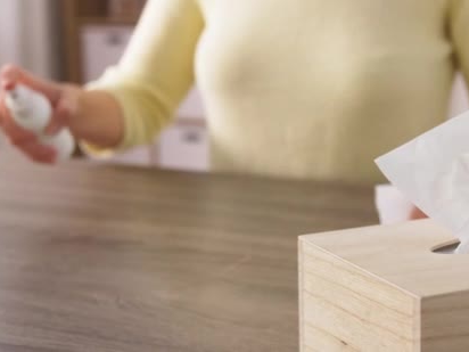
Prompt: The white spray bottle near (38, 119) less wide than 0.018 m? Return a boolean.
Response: false

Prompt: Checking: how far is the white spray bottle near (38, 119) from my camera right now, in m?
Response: 1.741

